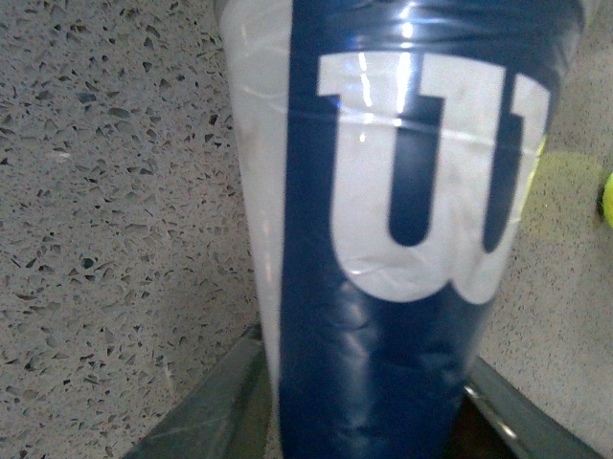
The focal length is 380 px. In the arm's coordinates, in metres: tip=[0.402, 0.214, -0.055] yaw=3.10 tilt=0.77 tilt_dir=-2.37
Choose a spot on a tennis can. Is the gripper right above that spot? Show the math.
Tennis can: pixel (402, 239)
Spot straight below the gripper: (269, 299)
Gap right in the picture: about -0.018 m, after correcting for the viewing angle (in raw pixels, the point is right of the landing spot)
Gap up in the picture: about 0.021 m
Picture right, in the arm's axes = (cos(yaw), sin(yaw)) = (cos(3.10), sin(3.10)) = (-0.999, 0.042)
Picture up, in the arm's axes = (-sin(yaw), cos(yaw)) = (-0.042, -0.999)
Move = gap right * picture right + gap up * picture up = -0.018 * (-0.999, 0.042) + 0.021 * (-0.042, -0.999) = (0.017, -0.022) m
New position = tip + move = (0.402, 0.214) + (0.017, -0.022) = (0.419, 0.192) m
Length of the move = sqrt(0.017^2 + (-0.022)^2) = 0.028 m
Lined up (within 0.02 m)? 0.028 >= 0.02, so no
